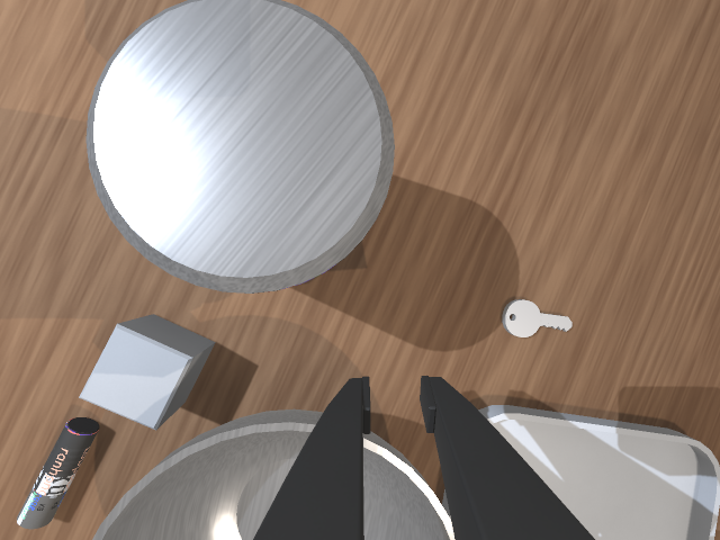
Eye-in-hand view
Kindly provide the distance between the key at [530, 318] and the block at [147, 369].
197mm
What's the depth to the battery at [57, 473]?
168mm
Looking at this photo, what's the depth of the can at [240, 144]?
83mm
How far would I have to move to get from the battery at [57, 473] to pixel [82, 75] in a straight line?
197mm
Give me the depth of the block at [147, 369].
152mm
What's the z-distance of the key at [530, 318] from the camera?
203mm
Estimate the camera's range to pixel [82, 75].
182mm
